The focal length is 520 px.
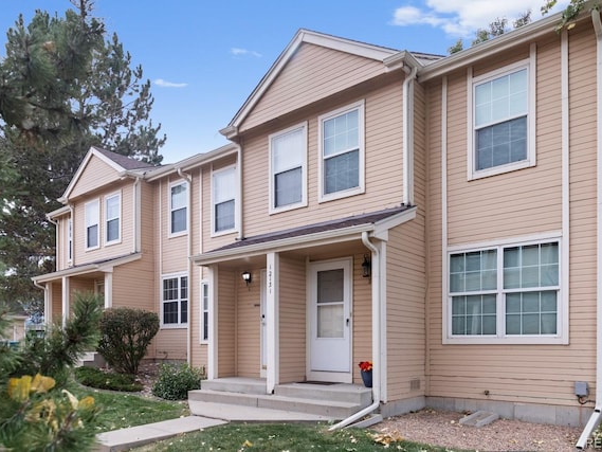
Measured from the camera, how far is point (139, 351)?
12.2 m

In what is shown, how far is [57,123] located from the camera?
9.99ft

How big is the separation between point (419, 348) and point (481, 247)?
1.84 m

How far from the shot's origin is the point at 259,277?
10315 millimetres

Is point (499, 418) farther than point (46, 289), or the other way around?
point (46, 289)

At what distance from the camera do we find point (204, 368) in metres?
12.1

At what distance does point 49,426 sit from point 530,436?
6220 mm

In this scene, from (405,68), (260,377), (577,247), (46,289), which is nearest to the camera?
(577,247)

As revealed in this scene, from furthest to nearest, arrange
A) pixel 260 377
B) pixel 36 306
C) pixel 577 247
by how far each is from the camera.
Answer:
pixel 36 306 → pixel 260 377 → pixel 577 247

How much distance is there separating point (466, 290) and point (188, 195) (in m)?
8.20

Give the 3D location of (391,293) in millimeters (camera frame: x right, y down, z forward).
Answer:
(1328, 987, 7603)

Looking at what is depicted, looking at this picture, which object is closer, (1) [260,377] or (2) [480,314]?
(2) [480,314]

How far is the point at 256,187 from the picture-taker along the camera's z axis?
10.8 meters

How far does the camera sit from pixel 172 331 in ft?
46.2

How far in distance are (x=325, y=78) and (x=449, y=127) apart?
242cm

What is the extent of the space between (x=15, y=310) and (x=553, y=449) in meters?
5.87

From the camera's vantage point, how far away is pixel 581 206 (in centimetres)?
693

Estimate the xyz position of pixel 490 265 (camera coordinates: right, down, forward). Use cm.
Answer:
(283, 58, 774)

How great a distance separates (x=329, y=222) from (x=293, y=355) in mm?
2350

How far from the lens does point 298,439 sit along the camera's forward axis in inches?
238

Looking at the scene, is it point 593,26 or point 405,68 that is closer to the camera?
point 593,26

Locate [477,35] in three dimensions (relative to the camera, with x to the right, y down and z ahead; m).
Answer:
(5.03, -5.42, 14.78)

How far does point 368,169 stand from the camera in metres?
8.81
